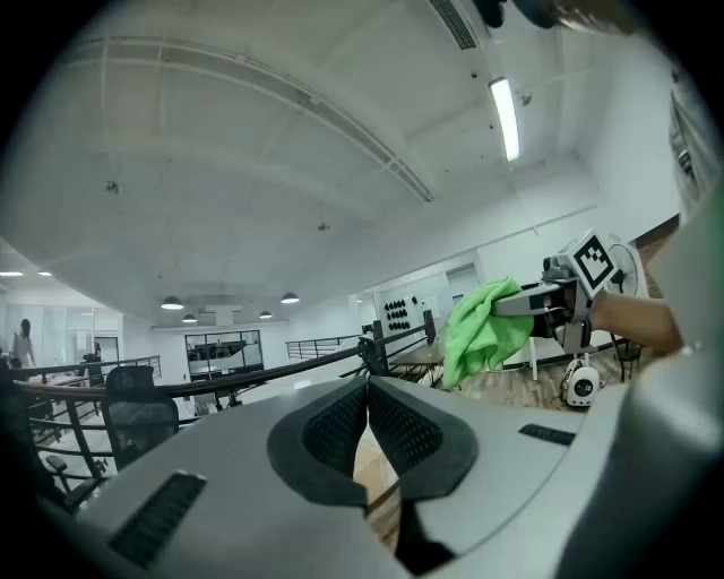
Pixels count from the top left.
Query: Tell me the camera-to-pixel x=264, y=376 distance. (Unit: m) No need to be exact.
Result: About 1.1 m.
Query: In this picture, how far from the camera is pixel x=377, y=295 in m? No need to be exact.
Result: It's 6.6 m away.
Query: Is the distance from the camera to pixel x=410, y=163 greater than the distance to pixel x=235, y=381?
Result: Yes.
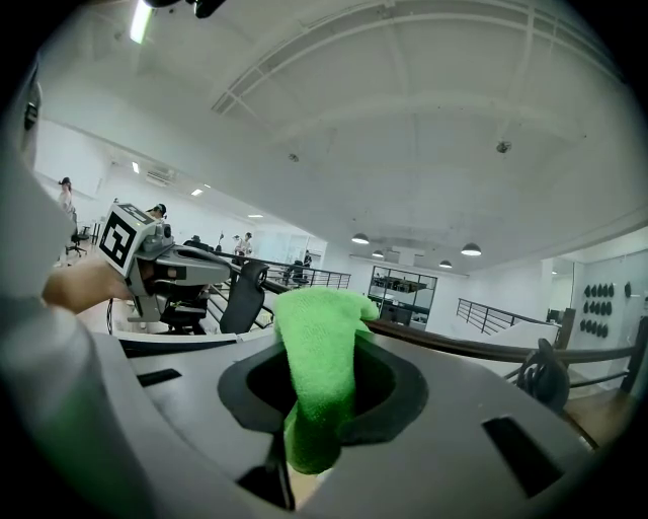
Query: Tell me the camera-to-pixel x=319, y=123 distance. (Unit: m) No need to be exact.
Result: About 2.2 m.
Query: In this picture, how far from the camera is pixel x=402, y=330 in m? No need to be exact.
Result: It's 0.8 m away.
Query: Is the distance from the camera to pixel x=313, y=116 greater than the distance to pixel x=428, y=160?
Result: No.
